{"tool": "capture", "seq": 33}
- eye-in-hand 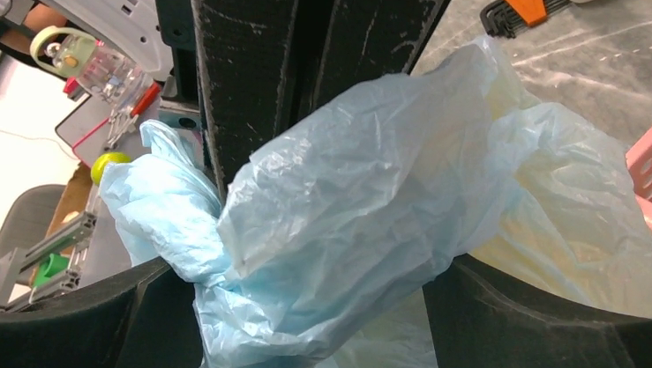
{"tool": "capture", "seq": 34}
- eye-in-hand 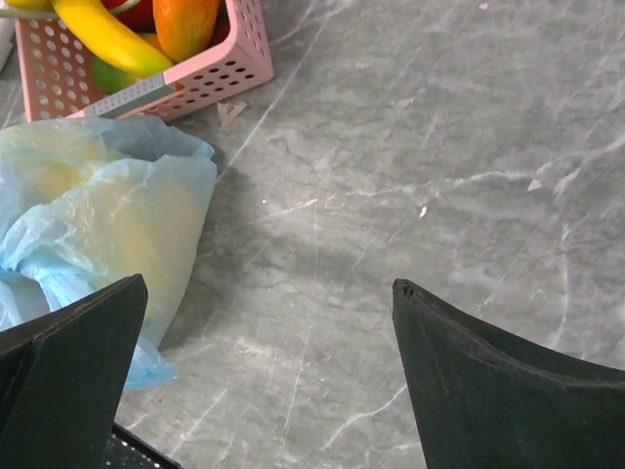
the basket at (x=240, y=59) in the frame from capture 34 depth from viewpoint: 307 mm
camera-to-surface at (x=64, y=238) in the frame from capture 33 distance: 771 mm
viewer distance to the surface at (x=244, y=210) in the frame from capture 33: 81 mm
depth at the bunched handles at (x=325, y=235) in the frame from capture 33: 79 mm
